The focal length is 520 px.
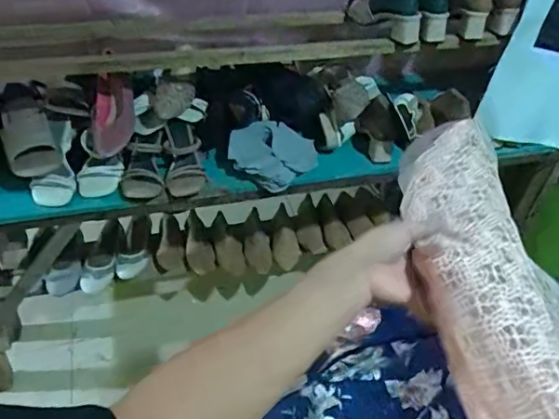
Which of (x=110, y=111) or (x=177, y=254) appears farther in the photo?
(x=177, y=254)

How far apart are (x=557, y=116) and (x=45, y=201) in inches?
47.04

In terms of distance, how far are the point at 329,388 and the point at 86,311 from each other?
3.421ft

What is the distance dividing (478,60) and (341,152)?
54.0cm

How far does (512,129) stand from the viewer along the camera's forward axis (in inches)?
50.56

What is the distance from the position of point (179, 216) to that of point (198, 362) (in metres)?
1.185

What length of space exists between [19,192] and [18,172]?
56 millimetres

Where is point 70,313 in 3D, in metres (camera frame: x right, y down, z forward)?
(-0.634, 0.316, 1.588)

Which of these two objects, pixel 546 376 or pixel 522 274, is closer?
pixel 546 376

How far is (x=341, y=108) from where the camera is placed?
1.198 metres

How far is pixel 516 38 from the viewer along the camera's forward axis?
1.139 m

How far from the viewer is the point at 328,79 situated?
1316mm

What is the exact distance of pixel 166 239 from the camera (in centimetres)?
153.0

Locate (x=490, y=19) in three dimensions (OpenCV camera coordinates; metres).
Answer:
(0.468, -0.422, 1.153)

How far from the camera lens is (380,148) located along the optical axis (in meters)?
1.189

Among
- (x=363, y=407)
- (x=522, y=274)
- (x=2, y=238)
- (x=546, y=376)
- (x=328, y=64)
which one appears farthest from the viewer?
(x=2, y=238)

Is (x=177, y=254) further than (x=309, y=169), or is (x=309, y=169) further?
(x=177, y=254)

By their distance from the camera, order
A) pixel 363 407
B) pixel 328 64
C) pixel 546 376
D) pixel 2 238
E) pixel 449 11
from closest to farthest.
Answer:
pixel 546 376
pixel 363 407
pixel 449 11
pixel 328 64
pixel 2 238

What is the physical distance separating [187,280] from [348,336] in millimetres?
947

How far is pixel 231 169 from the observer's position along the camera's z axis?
1.144 meters

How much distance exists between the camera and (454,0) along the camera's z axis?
44.48 inches

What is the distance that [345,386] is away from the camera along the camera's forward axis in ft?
2.593

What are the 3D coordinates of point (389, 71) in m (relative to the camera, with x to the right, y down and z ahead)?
(0.316, -0.399, 1.501)
